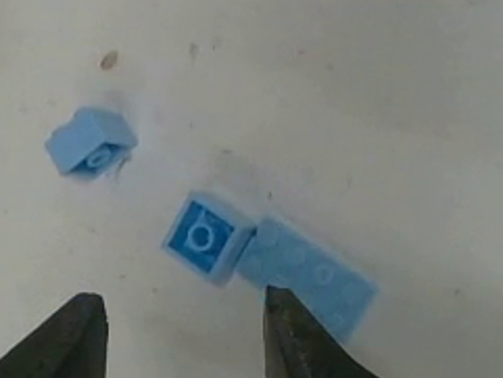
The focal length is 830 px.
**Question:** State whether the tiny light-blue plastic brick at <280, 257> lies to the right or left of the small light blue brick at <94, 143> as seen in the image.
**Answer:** right

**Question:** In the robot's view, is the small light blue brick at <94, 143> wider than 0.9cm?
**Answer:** yes

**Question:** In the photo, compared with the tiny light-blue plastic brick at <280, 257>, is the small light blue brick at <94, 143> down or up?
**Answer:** up

